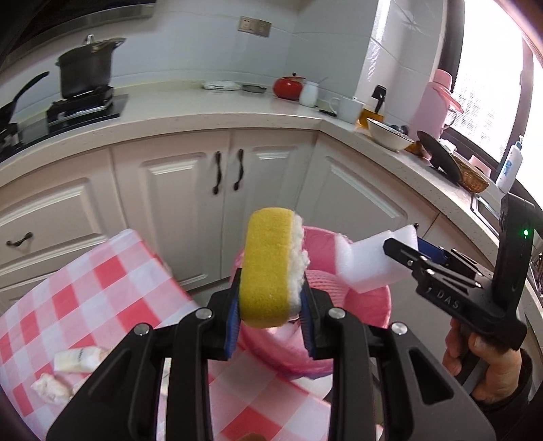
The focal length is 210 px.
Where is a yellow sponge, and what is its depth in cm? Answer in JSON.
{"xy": [268, 267], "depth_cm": 10.0}
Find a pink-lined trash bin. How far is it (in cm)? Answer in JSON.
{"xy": [366, 308], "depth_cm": 32.0}
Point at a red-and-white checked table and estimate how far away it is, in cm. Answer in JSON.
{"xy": [101, 298], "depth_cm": 24.2}
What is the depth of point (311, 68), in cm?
80.4
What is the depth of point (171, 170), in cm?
45.5
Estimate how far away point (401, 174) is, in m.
0.417
